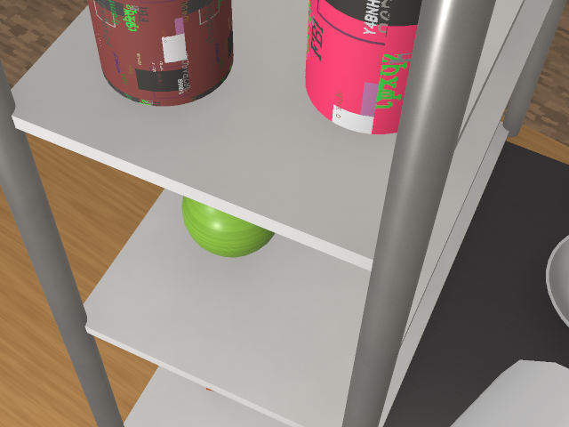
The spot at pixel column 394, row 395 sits 0.783 m from the camera.
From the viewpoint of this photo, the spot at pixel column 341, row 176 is 0.396 m away.
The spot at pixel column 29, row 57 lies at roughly 2.008 m from the camera.
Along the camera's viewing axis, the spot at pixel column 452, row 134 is 0.285 m out.
